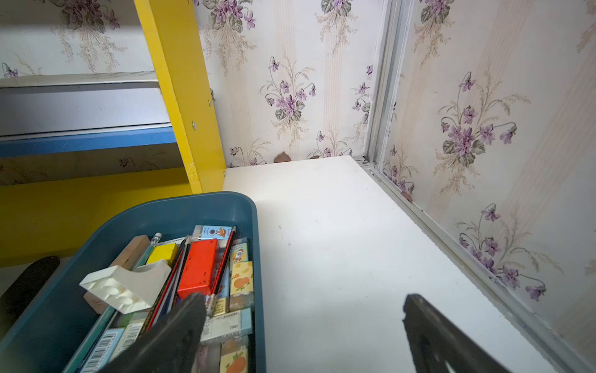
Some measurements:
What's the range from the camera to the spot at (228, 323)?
Roughly 6.9 in.

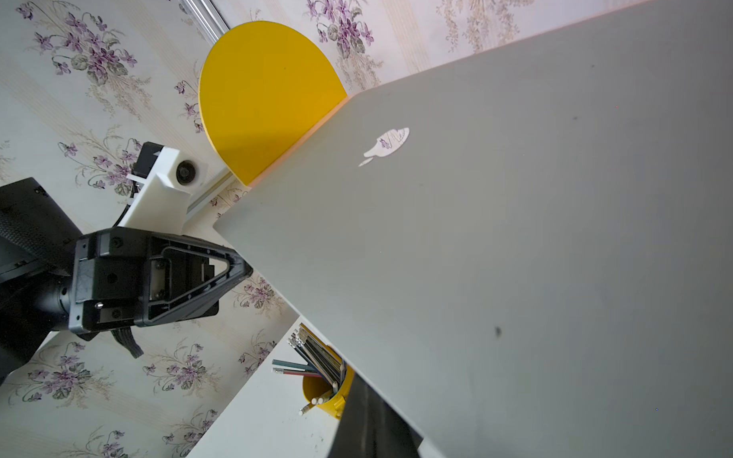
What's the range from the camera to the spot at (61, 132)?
Roughly 18.5 in.

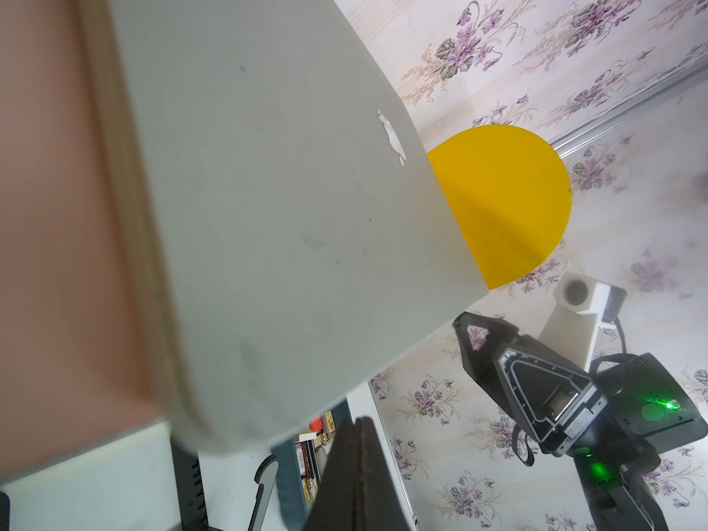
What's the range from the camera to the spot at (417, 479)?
Roughly 32.7 in.

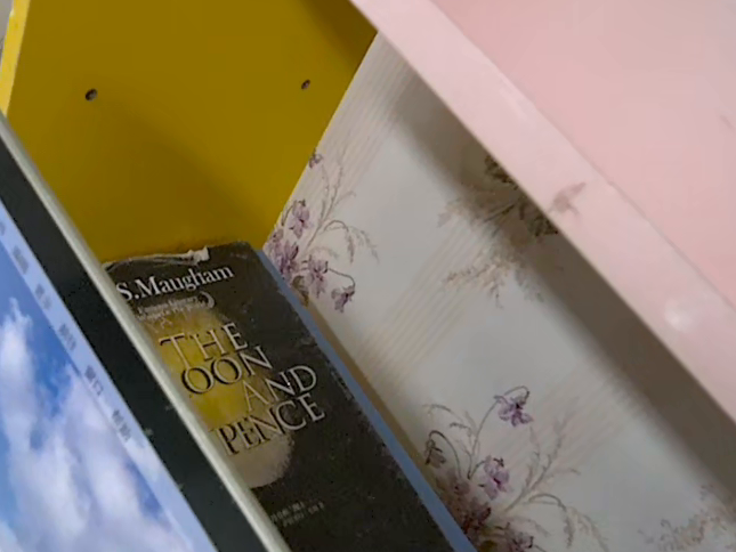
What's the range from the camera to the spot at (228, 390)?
Roughly 15.4 in.

